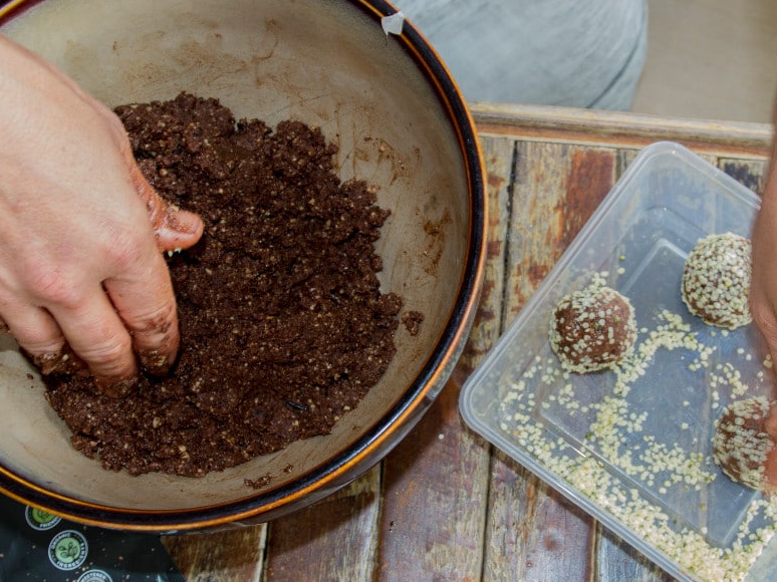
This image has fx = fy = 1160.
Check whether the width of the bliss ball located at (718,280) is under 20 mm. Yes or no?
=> No
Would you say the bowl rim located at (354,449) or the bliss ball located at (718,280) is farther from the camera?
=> The bliss ball is farther.
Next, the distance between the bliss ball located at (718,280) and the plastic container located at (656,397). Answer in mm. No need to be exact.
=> Around 56 mm.
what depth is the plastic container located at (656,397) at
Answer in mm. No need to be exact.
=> It's about 488 mm away.
